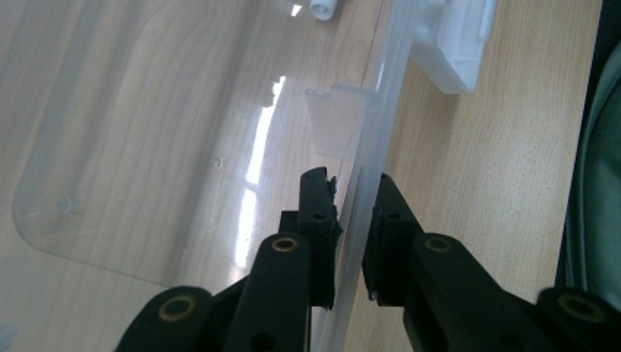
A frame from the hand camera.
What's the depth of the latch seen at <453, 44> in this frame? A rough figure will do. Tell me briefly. Somewhere near 13 cm.
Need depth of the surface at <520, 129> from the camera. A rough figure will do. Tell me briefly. About 18 cm from the camera.
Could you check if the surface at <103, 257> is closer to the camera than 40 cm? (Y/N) Y
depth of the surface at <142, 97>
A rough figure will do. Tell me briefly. I'd say 19 cm.
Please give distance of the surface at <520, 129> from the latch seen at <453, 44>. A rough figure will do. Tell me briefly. My estimate is 9 cm.
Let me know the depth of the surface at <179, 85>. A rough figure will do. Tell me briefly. Close to 19 cm.
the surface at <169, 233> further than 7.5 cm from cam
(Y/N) Y
